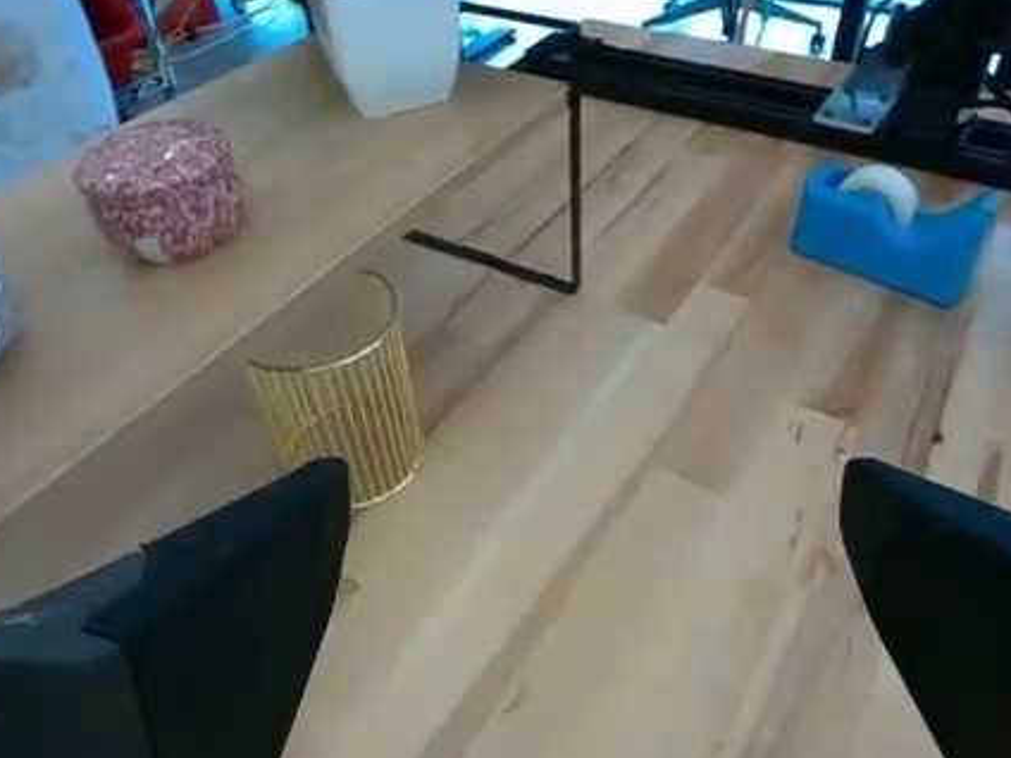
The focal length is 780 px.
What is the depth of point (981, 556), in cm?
8.0
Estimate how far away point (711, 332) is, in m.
0.51
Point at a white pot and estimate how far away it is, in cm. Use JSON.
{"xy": [387, 25], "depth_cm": 38.1}
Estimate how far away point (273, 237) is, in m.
0.34
